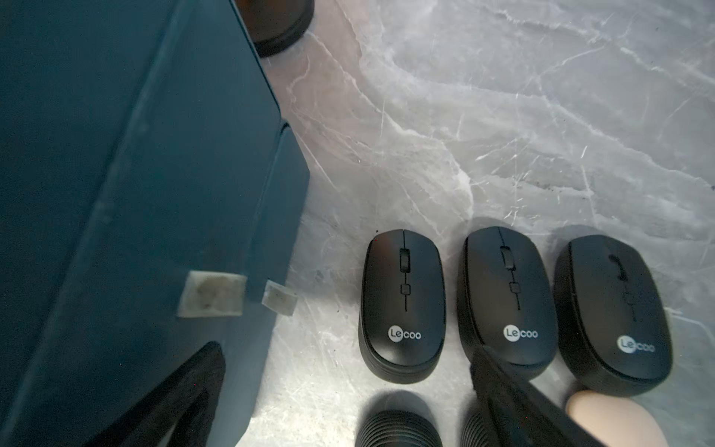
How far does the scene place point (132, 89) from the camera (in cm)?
6.1

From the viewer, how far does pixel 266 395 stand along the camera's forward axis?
0.607 ft

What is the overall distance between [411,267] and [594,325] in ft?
0.391

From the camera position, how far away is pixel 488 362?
85 millimetres

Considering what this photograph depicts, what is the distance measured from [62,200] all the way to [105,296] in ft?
0.079

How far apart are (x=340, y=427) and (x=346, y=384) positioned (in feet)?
0.085

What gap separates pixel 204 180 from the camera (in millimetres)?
89

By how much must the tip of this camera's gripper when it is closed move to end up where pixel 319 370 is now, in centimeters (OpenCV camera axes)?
(-2.3, 5.6, 9.2)

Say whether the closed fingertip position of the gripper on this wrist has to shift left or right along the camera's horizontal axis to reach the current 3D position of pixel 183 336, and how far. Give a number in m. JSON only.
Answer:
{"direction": "left", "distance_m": 0.061}

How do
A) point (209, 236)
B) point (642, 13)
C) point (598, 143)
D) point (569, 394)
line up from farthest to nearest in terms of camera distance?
point (642, 13), point (598, 143), point (569, 394), point (209, 236)

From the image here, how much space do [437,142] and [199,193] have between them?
19.5 cm

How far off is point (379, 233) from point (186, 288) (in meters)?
0.134

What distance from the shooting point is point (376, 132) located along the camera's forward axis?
226mm

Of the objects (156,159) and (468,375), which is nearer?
(156,159)

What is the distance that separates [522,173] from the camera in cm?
21.2

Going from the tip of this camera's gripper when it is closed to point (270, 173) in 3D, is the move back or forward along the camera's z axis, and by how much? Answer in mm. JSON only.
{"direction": "forward", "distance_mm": 42}

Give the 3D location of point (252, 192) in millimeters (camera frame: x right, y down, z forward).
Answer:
(-47, -12, 122)

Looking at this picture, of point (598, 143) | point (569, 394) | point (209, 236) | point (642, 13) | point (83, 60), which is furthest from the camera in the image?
point (642, 13)

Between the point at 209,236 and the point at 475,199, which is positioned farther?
the point at 475,199

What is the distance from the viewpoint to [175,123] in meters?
0.074

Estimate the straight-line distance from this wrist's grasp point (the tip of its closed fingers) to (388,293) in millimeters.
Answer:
81

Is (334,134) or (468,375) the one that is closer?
(468,375)

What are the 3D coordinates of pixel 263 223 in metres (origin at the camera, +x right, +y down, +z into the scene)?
(-0.048, 0.003, 0.140)

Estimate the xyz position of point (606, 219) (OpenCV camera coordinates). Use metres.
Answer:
(0.206, 0.001, 0.201)

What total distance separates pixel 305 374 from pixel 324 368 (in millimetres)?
15

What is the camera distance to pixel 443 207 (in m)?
0.209

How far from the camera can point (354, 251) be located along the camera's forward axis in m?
0.205
